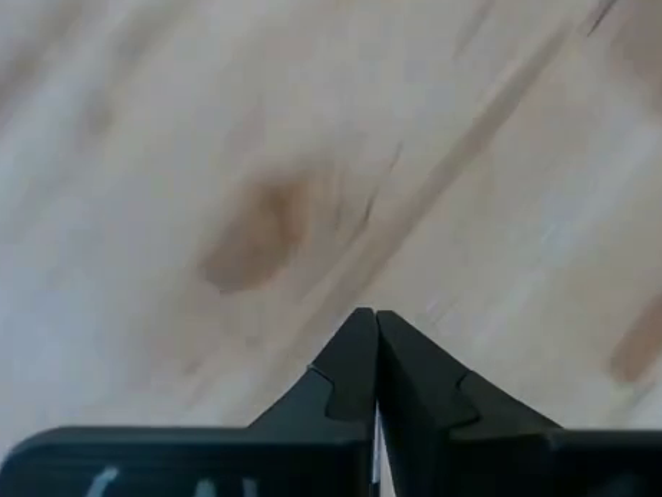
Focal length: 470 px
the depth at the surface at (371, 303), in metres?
The estimated depth of the surface at (371, 303) from the camera is 0.121 m.
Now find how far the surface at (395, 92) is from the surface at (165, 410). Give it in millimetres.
The real-world distance between the surface at (165, 410) and the surface at (395, 92) is approximately 99 mm.
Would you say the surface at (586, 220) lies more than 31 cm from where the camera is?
No
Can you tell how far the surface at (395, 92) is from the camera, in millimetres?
The distance between the lens and the surface at (395, 92) is 117 mm.
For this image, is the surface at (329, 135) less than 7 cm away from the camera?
No
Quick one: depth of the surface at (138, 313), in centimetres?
The range from the camera to the surface at (138, 313) is 11.6 cm.
